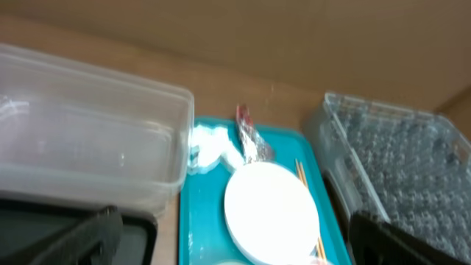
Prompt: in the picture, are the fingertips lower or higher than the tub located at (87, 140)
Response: Lower.

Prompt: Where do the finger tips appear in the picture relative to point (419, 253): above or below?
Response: Above.

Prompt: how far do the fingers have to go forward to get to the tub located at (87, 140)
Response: 28.4 cm.

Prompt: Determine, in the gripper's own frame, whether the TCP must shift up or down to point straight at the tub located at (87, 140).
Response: Down.

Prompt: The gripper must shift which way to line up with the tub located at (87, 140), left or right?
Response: Left.

